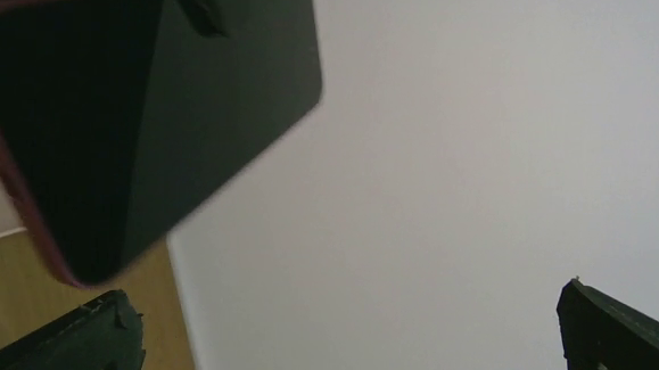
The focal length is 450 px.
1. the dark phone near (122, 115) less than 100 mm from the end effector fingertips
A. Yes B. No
A.
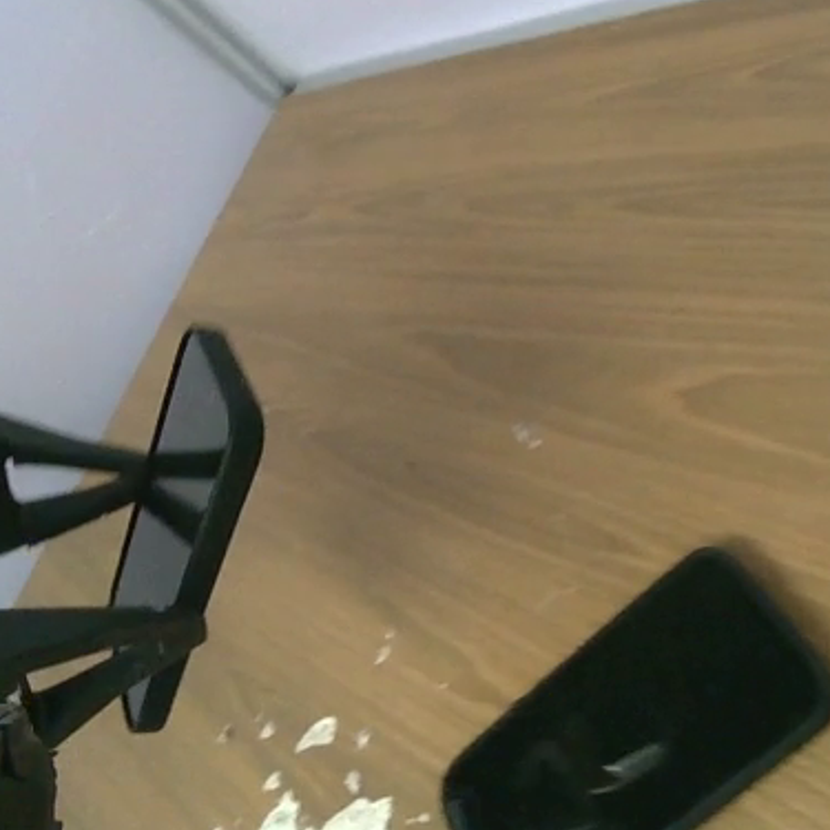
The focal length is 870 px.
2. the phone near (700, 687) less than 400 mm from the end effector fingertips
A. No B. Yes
B.
